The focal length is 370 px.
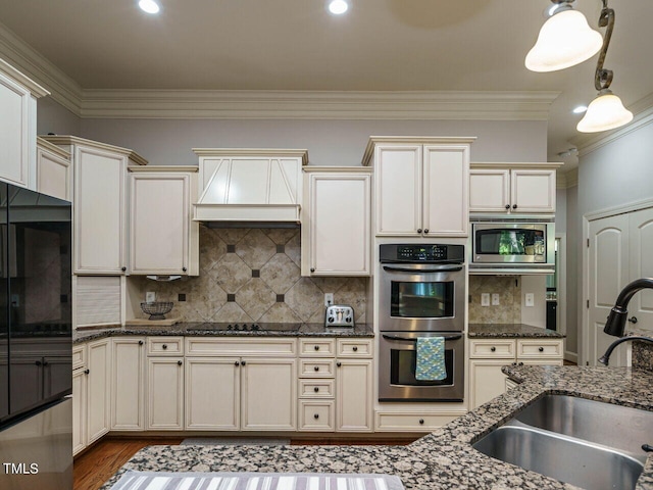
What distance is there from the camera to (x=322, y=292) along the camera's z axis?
3.54 meters

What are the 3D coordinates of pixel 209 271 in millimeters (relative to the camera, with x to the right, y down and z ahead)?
(-1114, 248, 3547)

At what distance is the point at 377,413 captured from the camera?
2.92 m

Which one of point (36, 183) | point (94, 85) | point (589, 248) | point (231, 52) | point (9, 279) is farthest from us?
point (589, 248)

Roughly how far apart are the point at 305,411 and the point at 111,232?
2.16m

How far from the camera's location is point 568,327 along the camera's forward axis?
234 inches

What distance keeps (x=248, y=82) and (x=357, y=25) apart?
1.21m

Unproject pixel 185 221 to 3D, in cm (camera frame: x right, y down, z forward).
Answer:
(-123, -21, 324)

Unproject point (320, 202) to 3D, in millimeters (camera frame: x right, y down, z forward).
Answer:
(-49, -366, 3215)

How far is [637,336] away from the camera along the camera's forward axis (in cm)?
149

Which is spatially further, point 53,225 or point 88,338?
point 88,338

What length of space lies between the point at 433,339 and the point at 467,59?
2.24 meters

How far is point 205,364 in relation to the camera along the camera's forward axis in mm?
2949

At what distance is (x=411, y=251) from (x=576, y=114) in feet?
8.77

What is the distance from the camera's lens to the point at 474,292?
3.54 m

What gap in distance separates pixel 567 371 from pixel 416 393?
4.68 feet

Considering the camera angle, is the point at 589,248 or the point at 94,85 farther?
the point at 589,248

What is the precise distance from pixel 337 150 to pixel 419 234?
1219 mm

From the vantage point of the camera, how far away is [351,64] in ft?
9.99

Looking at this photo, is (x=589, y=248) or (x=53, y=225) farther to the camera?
(x=589, y=248)

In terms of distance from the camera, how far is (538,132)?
361 cm

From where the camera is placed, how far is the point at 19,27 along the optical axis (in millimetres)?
2602

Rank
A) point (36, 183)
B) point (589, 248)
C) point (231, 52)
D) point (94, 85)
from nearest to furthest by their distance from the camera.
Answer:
point (36, 183) < point (231, 52) < point (94, 85) < point (589, 248)
